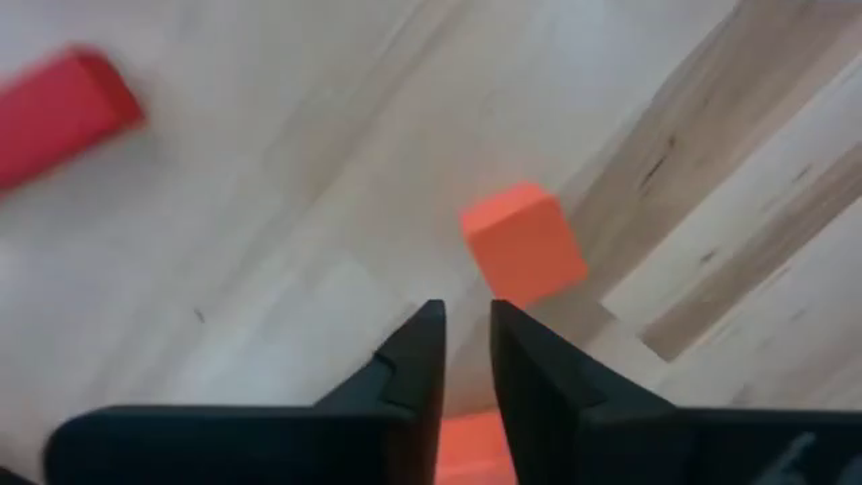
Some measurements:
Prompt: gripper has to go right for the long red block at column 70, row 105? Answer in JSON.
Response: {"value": false}

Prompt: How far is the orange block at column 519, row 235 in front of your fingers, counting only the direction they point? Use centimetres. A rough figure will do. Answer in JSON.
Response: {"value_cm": 3}

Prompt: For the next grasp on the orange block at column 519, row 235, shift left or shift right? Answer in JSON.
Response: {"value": "right"}

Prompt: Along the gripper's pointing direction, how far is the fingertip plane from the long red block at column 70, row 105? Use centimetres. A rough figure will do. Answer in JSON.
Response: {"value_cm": 4}

